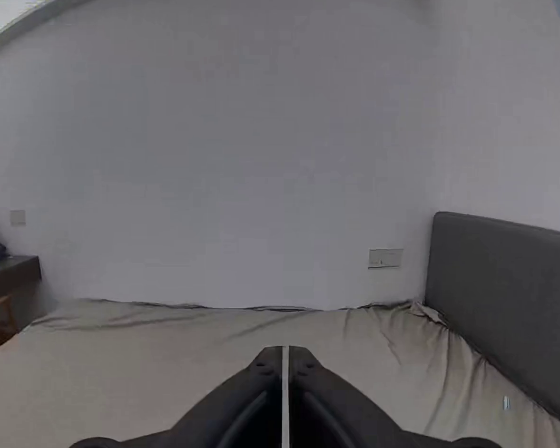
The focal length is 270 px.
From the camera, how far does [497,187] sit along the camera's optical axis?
891 millimetres

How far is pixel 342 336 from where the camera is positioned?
100.6 cm

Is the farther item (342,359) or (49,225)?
(49,225)

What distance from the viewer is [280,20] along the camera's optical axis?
3.671 ft

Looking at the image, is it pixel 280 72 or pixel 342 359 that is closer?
pixel 342 359

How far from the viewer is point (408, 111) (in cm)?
119.0

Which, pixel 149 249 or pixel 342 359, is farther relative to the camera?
pixel 149 249

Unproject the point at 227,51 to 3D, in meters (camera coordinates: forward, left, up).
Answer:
(1.133, 0.257, 0.841)

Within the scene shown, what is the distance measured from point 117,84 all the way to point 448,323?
198.8cm

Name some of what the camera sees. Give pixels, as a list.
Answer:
- grey headboard (544, 292)

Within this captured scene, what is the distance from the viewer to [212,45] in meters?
1.126

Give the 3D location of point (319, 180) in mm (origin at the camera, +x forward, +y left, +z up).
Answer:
(1222, -182, 198)

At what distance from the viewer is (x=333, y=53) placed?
114.8cm

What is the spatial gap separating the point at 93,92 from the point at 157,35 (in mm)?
450

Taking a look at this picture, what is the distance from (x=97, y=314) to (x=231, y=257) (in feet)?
2.453

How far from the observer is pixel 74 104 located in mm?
1123

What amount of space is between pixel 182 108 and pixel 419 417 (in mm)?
1484

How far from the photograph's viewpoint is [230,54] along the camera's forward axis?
1.136m
